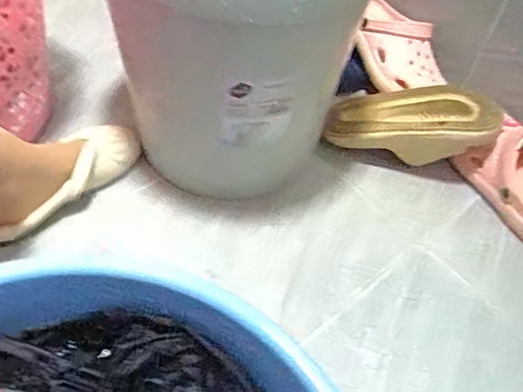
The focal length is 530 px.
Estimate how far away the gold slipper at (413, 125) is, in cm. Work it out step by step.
Edges: (324, 138), (503, 114)
Actual size across the view ≈ 27.4 cm
Size in the image = √((503 − 324)² + (138 − 114)²) = 181 px
Depth = focal length × actual size / size in the image = 530 × 27.4 / 181 = 80.2 cm
